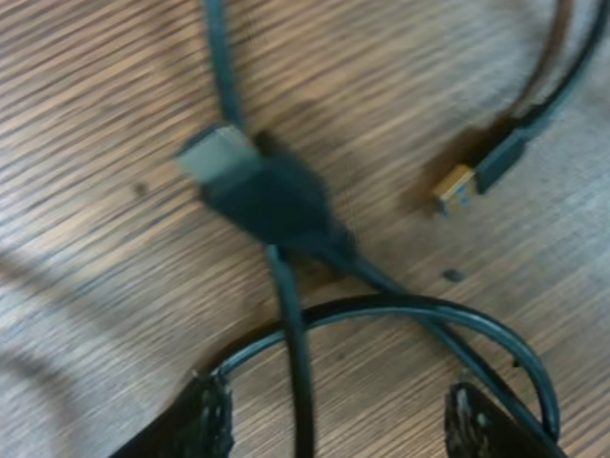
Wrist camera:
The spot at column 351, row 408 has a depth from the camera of 15.4 cm.
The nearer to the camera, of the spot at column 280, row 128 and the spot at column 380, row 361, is the spot at column 280, row 128.
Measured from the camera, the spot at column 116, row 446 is 14.1 cm away.
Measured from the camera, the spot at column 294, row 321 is 14.2 cm away.
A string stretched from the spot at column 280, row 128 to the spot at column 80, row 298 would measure 6.7 cm.
